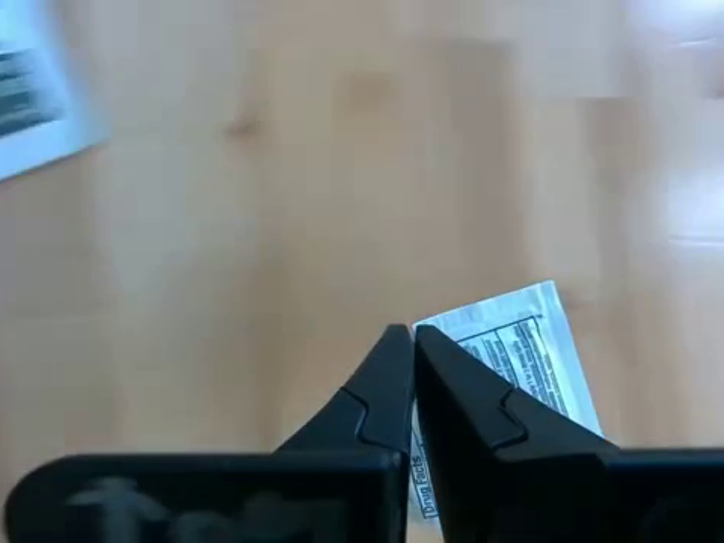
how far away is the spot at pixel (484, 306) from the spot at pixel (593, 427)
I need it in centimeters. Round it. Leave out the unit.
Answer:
6
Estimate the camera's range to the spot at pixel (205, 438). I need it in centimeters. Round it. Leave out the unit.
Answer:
14
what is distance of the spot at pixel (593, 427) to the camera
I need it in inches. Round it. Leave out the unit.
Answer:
7
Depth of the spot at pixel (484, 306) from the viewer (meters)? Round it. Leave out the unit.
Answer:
0.16
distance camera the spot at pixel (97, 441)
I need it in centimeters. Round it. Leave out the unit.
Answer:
14
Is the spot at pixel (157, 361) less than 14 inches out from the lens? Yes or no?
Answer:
Yes
